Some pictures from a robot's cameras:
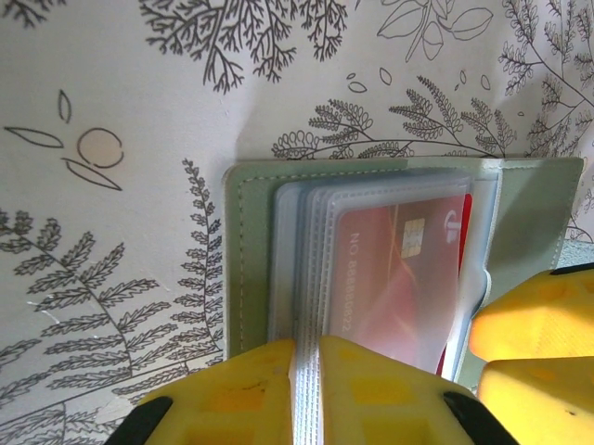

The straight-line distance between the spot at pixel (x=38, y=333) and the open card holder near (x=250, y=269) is four centimetres.
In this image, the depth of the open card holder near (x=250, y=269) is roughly nine centimetres.
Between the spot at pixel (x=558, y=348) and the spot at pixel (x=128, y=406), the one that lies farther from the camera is the spot at pixel (x=558, y=348).
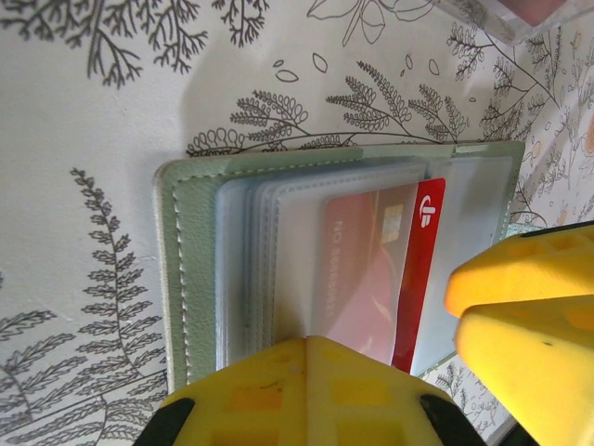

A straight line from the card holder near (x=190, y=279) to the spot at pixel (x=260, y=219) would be two centimetres long.
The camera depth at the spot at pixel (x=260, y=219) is eight centimetres.
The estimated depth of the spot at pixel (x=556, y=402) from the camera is eight centimetres.
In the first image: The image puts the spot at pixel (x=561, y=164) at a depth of sixteen centimetres.
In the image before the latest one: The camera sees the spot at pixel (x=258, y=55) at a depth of eight centimetres.
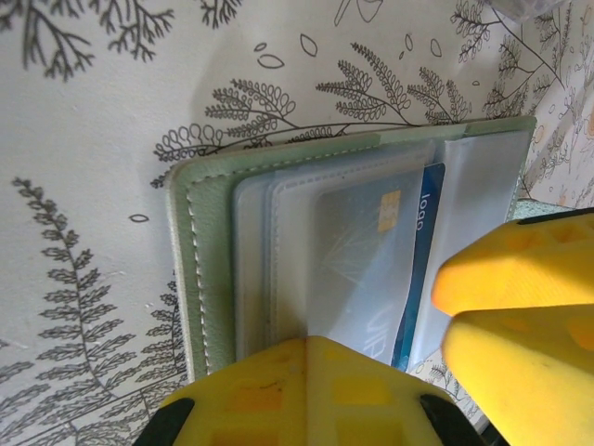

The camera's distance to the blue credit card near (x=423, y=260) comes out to twelve centimetres.
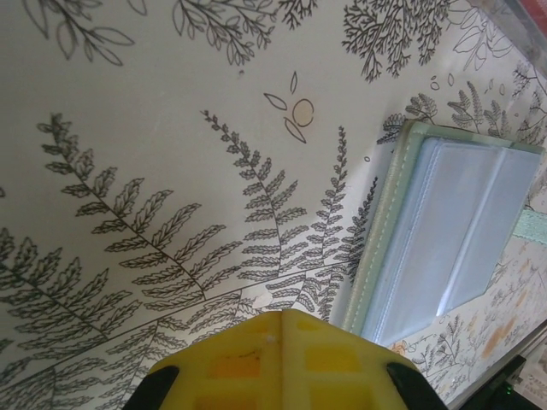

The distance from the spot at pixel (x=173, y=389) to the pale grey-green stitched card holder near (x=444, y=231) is thirteen centimetres.
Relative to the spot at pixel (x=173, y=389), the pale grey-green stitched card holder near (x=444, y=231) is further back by nine centimetres.
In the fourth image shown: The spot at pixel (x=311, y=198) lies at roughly ten centimetres from the camera.
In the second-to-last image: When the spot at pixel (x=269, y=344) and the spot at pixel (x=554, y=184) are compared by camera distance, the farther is the spot at pixel (x=554, y=184).
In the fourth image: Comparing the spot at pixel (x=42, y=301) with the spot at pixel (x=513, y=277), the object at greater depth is the spot at pixel (x=513, y=277).
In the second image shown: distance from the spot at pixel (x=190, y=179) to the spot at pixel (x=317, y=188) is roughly three centimetres
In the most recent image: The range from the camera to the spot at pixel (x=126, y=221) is seven centimetres.
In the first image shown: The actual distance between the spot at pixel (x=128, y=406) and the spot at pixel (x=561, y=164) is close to nineteen centimetres.
